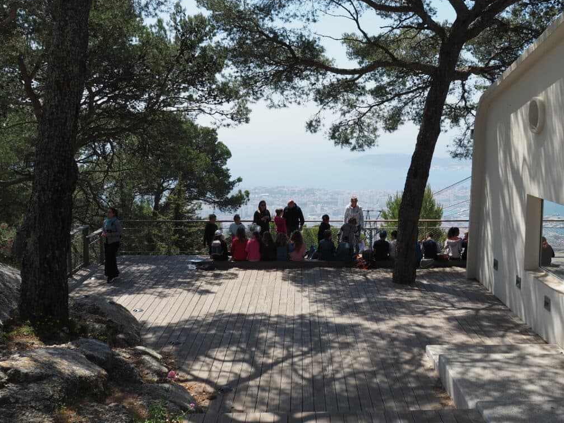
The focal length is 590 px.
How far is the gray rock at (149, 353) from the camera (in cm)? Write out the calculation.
Edge pixels: (134, 347), (162, 358)
Actual size ≈ 35.7 cm
Size in pixels = √((162 − 134)² + (358 − 347)²) = 30 px
Distance from the camera = focal length × actual size / size in pixels = 590 × 35.7 / 30 = 702.1 cm
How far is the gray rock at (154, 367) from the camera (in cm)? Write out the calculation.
Edge pixels: (140, 356), (166, 379)
Actual size ≈ 37.0 cm
Size in pixels = √((166 − 140)² + (379 − 356)²) = 35 px
Distance from the camera = focal length × actual size / size in pixels = 590 × 37.0 / 35 = 623.7 cm
